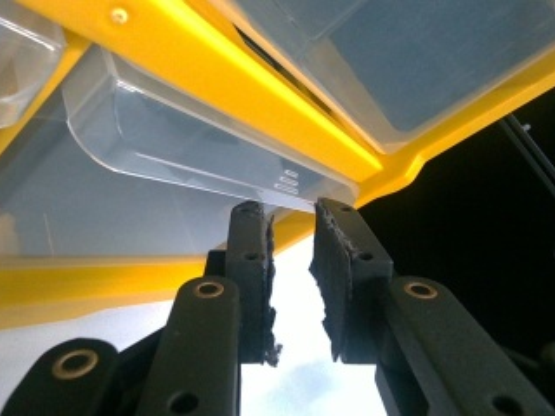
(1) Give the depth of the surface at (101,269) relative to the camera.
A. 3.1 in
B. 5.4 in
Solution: B
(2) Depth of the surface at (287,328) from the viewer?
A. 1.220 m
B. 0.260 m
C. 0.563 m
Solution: B
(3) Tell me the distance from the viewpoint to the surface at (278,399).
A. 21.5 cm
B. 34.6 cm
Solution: A
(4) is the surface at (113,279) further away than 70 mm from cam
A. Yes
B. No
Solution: A
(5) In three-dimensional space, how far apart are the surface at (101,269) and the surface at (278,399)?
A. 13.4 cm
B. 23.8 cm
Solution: A
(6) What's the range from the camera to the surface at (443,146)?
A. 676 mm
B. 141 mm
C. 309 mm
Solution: B
